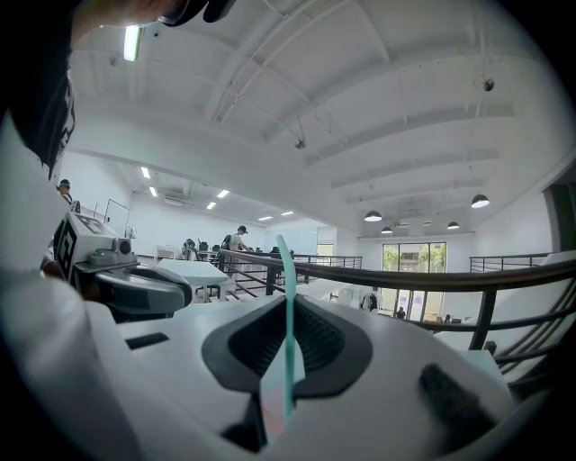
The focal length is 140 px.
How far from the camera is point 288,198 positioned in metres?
3.759

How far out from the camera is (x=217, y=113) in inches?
78.46

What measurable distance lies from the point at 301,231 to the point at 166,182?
6.773m

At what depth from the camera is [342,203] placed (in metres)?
5.862

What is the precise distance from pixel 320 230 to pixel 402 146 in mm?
4600

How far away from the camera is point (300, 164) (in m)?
3.972

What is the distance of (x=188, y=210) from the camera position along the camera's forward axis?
6315mm

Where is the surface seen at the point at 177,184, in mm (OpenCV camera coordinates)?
(-5081, -2044, 4966)

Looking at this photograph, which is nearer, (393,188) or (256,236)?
(393,188)

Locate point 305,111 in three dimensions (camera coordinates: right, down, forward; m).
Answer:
(0.314, -2.355, 2.198)

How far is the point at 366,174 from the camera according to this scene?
13.283ft

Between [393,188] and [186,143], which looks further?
[393,188]

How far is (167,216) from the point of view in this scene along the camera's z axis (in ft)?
18.520

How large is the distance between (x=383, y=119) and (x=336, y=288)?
552.2 cm

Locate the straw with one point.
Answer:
(288, 334)

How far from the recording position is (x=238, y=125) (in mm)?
2518

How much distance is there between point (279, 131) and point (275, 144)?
60.2cm

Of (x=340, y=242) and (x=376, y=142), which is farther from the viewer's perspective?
(x=340, y=242)
